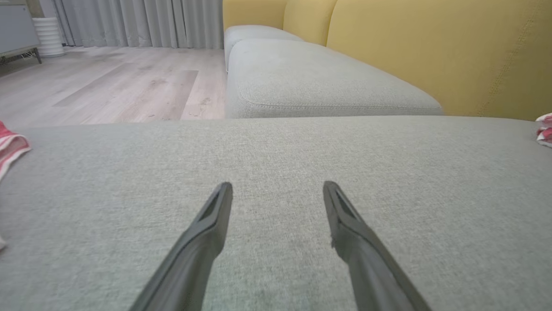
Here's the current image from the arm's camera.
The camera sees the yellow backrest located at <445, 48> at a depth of 66.8 cm.
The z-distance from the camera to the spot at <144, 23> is 294.7 cm.
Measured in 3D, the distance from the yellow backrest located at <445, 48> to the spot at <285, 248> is 81.4 cm.
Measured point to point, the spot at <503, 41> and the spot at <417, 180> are 60.3 cm apart.
